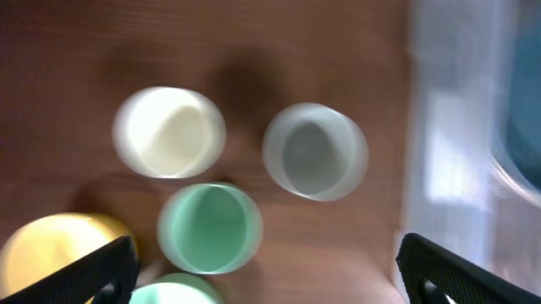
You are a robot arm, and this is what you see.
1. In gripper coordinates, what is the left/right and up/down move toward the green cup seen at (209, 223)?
left by 7.0 cm and down by 13.7 cm
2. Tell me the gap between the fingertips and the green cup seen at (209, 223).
~23.2 cm
